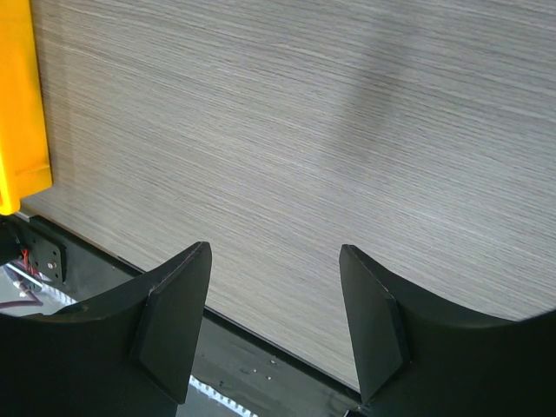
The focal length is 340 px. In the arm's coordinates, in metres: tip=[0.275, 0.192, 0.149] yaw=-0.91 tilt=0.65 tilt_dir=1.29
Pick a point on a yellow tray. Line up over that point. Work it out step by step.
Yellow tray: at (26, 175)
Where the gripper would land: (347, 174)
Error right in the picture ≈ -0.350 m
Error up in the picture ≈ -0.033 m
Picture right, in the arm's axes = (cos(yaw), sin(yaw)) = (cos(-0.91), sin(-0.91)) = (0.614, -0.790)
Picture up, in the arm's axes = (-sin(yaw), cos(yaw)) = (0.790, 0.614)
Move = error right × picture right + error up × picture up = -0.350 × (0.614, -0.790) + (-0.033) × (0.790, 0.614) = (-0.241, 0.256) m
Target = tip + move = (0.275, 0.192) + (-0.241, 0.256) = (0.034, 0.448) m
Length of the move = √((-0.241)² + 0.256²) = 0.352 m
Lined up before moving (within 0.02 m)? 0.352 ≥ 0.02, so no
